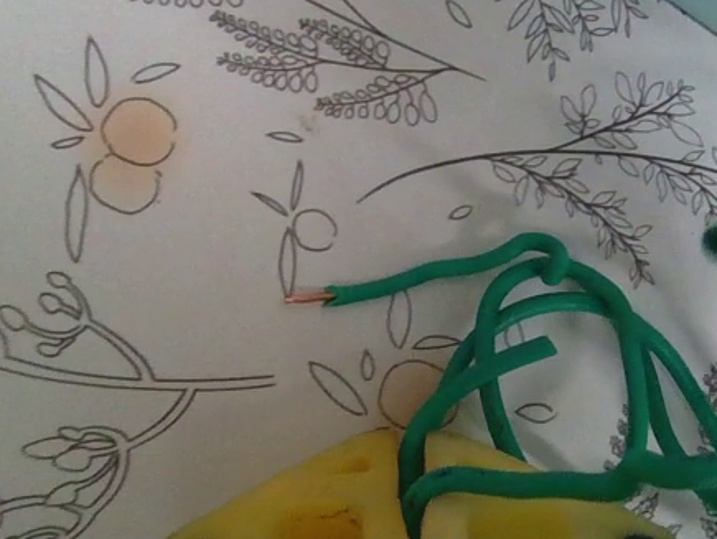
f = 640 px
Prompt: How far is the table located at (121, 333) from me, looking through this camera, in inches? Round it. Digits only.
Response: 4

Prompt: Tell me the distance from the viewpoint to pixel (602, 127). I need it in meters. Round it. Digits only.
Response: 0.11

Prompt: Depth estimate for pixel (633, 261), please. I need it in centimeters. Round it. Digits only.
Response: 11

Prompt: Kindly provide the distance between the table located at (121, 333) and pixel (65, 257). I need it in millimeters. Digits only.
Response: 13

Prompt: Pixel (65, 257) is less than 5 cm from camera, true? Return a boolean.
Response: False

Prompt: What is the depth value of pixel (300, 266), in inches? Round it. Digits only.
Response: 4

